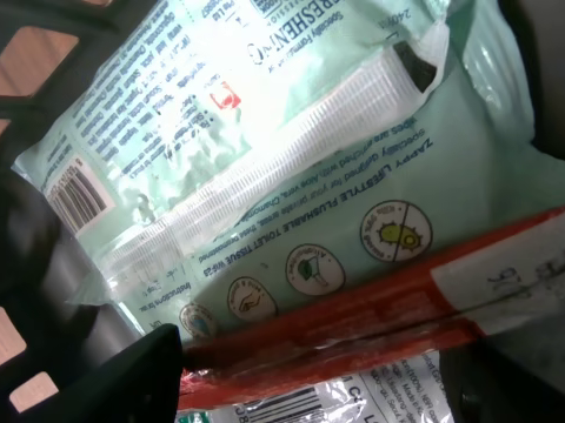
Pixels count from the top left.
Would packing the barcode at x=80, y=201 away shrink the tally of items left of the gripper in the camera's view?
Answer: Yes
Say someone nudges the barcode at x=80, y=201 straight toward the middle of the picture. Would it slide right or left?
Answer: Right
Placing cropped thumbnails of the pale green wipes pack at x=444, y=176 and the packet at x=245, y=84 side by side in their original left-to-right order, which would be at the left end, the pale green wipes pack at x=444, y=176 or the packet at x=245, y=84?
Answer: The packet
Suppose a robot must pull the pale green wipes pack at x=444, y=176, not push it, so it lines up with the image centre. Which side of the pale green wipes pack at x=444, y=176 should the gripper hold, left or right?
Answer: Left
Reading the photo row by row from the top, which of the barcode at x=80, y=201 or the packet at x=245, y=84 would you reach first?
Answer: The packet
